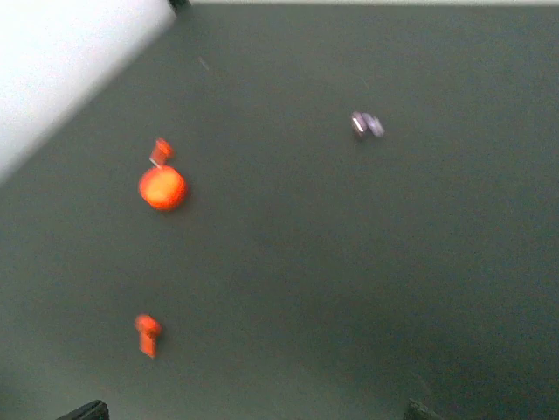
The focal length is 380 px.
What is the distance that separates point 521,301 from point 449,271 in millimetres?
50

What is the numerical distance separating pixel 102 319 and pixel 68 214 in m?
0.177

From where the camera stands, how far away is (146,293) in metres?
0.367

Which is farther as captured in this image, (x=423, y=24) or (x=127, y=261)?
(x=423, y=24)

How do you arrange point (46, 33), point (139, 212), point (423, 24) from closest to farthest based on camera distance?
point (139, 212) → point (423, 24) → point (46, 33)

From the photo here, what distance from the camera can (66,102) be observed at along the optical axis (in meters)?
0.688

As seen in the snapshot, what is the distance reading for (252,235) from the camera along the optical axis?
1.247 feet

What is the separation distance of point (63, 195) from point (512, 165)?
1.718ft

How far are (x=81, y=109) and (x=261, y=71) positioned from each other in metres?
0.321

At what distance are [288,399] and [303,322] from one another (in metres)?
0.060

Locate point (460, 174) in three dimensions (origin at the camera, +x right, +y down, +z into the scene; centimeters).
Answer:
(16.8, -3.3, 36.8)

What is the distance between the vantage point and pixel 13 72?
1.953ft

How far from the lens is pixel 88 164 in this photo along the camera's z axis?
1.704 ft

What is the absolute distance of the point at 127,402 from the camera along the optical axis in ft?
1.004

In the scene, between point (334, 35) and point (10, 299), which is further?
point (334, 35)

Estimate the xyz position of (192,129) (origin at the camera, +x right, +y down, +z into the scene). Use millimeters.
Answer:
(-119, -110, 507)

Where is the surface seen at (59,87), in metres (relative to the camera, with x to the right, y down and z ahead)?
(-0.409, -0.227, 0.667)

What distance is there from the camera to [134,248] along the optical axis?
1.329 feet

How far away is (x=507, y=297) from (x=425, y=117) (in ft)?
0.682

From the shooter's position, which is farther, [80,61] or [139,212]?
[80,61]

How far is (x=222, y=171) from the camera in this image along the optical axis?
1.459ft

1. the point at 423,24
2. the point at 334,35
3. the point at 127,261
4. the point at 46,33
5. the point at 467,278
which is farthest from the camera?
the point at 46,33

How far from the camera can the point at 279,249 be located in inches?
14.27
